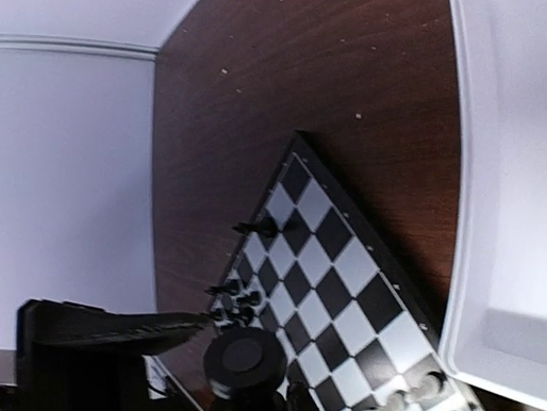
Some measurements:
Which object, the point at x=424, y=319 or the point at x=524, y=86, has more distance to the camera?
the point at x=424, y=319
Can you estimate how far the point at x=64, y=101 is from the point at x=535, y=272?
approx. 33.3 in
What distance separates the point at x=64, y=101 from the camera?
approx. 27.0 in
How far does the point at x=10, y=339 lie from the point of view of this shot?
approx. 23.2 in
